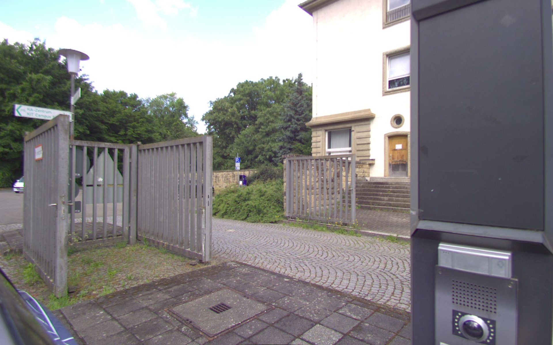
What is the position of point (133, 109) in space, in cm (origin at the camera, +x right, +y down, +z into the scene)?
(-2513, -1095, 5211)

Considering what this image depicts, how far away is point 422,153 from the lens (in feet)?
45.4

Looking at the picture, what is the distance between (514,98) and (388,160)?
5524mm

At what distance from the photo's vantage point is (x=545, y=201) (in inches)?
352

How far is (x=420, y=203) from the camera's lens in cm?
1109

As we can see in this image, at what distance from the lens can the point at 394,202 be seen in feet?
38.2

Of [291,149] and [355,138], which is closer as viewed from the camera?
[355,138]

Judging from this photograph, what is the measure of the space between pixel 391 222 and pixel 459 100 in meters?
7.32

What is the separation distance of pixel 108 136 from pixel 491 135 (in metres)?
52.7

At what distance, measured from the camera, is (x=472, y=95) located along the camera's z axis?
494 inches

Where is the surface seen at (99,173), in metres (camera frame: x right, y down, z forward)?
(-3.64, 0.03, 6.07)

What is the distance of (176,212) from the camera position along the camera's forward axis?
551cm

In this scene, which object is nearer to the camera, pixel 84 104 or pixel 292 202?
pixel 292 202

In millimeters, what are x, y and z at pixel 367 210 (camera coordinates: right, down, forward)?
(3900, 1561, 11733)

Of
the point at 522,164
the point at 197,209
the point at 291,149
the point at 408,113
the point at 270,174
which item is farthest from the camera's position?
the point at 291,149

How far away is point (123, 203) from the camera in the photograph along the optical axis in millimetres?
6246

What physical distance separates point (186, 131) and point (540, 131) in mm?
66542

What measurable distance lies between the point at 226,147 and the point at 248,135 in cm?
1421

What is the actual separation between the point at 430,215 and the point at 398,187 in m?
2.39

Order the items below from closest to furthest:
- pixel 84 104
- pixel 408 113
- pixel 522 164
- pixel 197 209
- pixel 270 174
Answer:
pixel 197 209 < pixel 522 164 < pixel 408 113 < pixel 270 174 < pixel 84 104

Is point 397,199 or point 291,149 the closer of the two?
point 397,199

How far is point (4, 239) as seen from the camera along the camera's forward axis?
6338mm

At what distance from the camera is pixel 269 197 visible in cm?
1142
